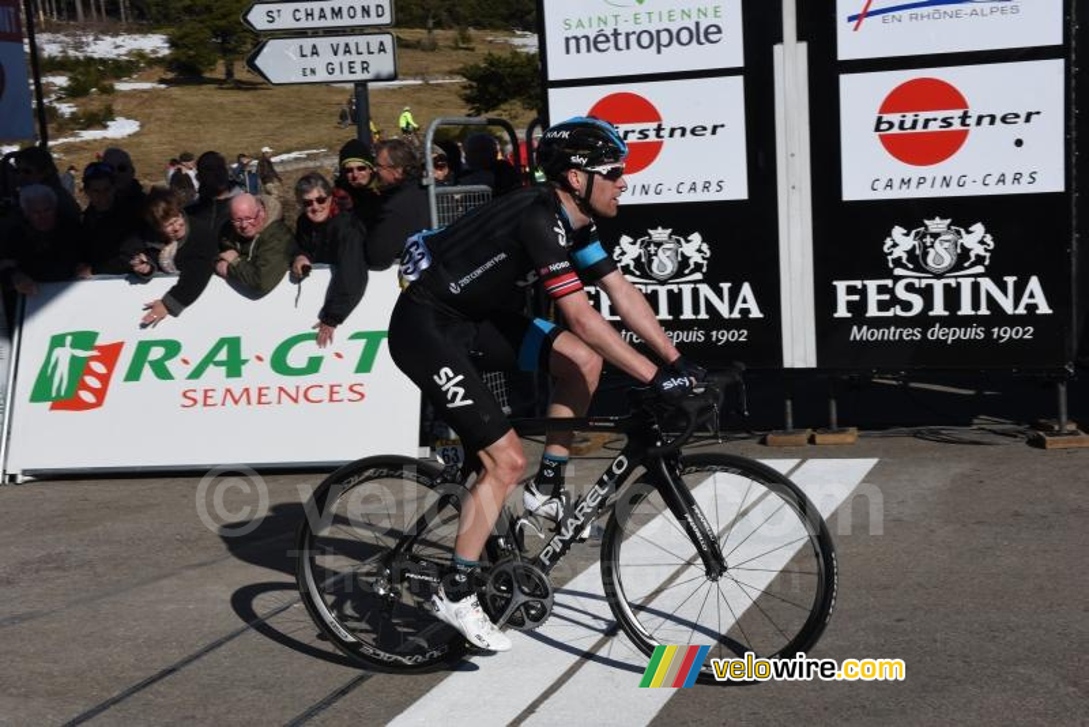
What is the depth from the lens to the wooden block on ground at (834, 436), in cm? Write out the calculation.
Edge pixels: (811, 438), (858, 435)
Actual size across the line of sight ~ 31.6 cm
Size in pixels = sqrt((858 - 811)**2 + (438 - 435)**2) = 47 px
Focal length ~ 1370 px
Distance = focal length * actual size / size in pixels = 1370 * 31.6 / 47 = 921.1 cm
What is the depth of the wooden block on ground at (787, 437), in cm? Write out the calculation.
Edge pixels: (763, 439), (810, 438)
Actual size across the line of sight ~ 31.9 cm
Size in pixels = sqrt((810 - 763)**2 + (439 - 438)**2) = 47 px
Distance = focal length * actual size / size in pixels = 1370 * 31.9 / 47 = 929.9 cm
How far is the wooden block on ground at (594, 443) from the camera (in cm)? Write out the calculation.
Edge pixels: (572, 443), (611, 440)
Actual size across the line of sight ~ 27.4 cm
Size in pixels = sqrt((611 - 572)**2 + (443 - 440)**2) = 39 px
Distance = focal length * actual size / size in pixels = 1370 * 27.4 / 39 = 962.5 cm
